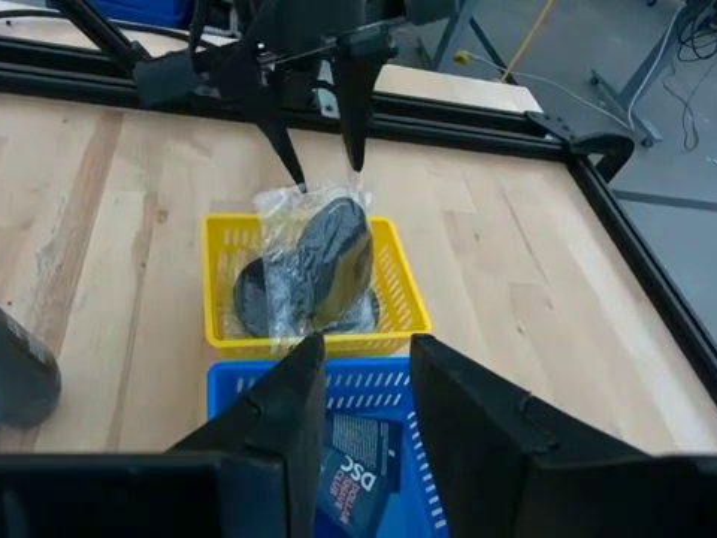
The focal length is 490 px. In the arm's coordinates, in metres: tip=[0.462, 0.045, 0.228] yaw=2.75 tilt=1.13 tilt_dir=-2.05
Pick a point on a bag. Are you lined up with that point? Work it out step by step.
Bag: at (309, 245)
Where the gripper would land, going straight down: below the picture
Offset right in the picture ≈ 0.005 m
Offset up in the picture ≈ 0.159 m
Picture right, in the arm's axes = (cos(yaw), sin(yaw)) = (cos(2.75), sin(2.75)) = (-0.924, 0.382)
Picture up, in the arm's axes = (-sin(yaw), cos(yaw)) = (-0.382, -0.924)
Move = offset right × picture right + offset up × picture up = 0.005 × (-0.924, 0.382) + 0.159 × (-0.382, -0.924) = (-0.065, -0.145) m
Target = tip + move = (0.462, 0.045) + (-0.065, -0.145) = (0.397, -0.100) m
Length of the move = √((-0.065)² + (-0.145)²) = 0.159 m
Lined up (within 0.02 m)? 0.159 ≥ 0.02, so no
